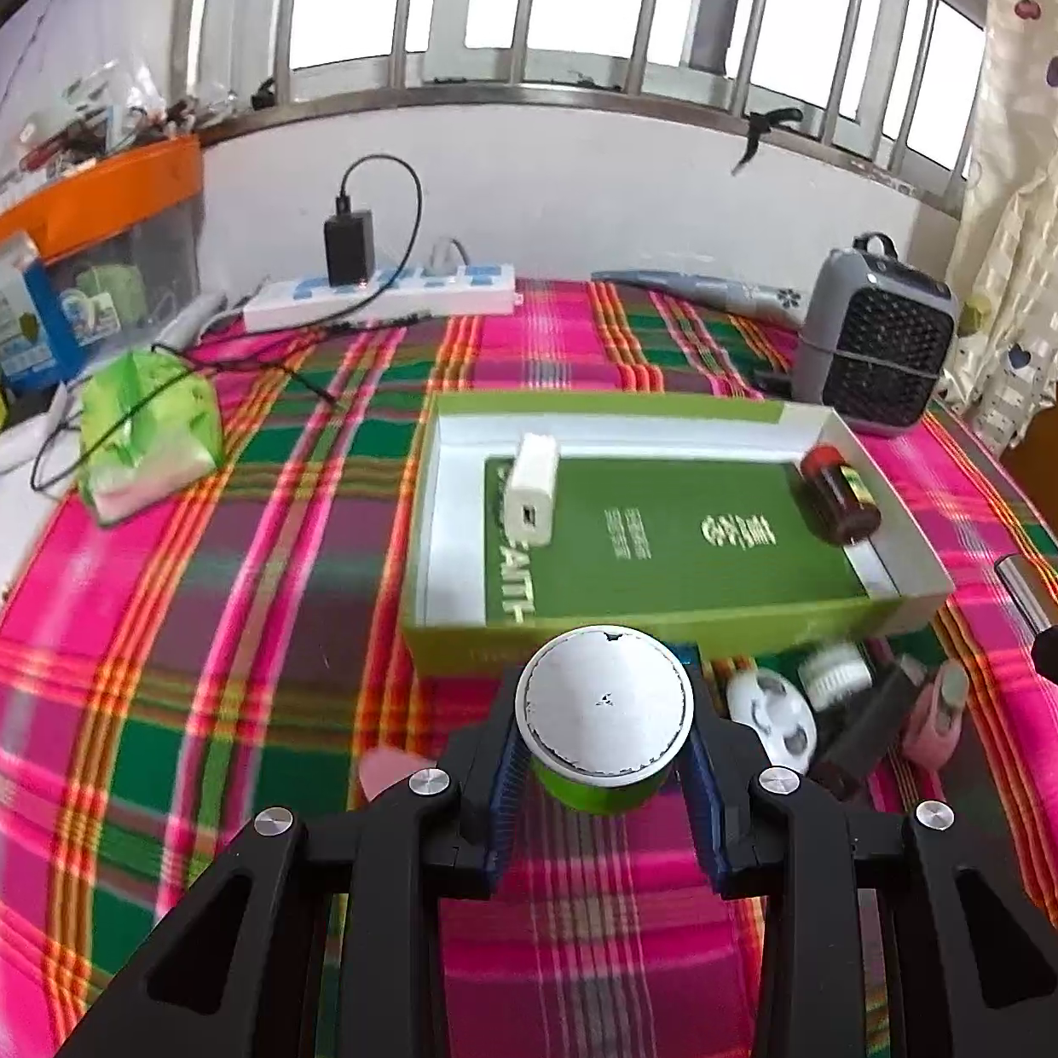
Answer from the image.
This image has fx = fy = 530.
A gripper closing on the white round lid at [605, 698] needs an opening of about 3cm.
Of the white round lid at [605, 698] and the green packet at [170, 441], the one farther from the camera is the green packet.
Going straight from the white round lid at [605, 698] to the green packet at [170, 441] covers 27cm.
